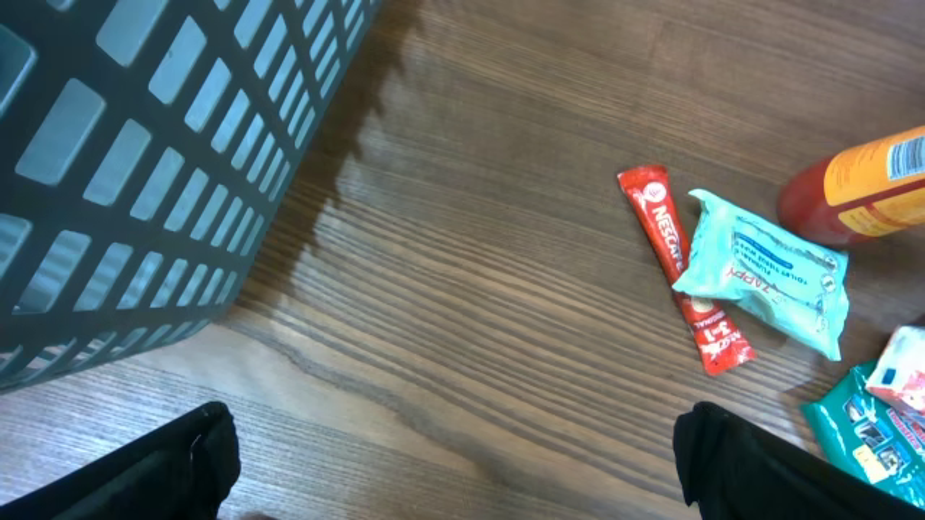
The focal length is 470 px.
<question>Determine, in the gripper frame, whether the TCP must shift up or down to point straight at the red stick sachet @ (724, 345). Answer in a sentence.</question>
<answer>Move down.</answer>
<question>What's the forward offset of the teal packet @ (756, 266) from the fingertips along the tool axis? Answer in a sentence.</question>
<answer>It's 20.0 centimeters.</answer>
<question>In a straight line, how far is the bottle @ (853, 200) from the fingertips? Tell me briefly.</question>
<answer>31.3 centimeters, roughly.</answer>
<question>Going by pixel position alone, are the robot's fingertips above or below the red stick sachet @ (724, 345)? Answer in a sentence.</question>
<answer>The robot's fingertips appear below the red stick sachet @ (724, 345) in the picture.</answer>
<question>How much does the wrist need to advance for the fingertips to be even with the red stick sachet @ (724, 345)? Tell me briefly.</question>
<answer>18.9 centimeters in the pointing direction.</answer>
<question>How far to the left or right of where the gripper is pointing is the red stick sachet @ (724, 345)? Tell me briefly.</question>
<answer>Estimate: 17.7 centimeters right.</answer>
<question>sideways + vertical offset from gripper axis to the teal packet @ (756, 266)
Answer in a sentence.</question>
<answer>It's 19.0 centimeters right and 6.4 centimeters down in the gripper's frame.</answer>
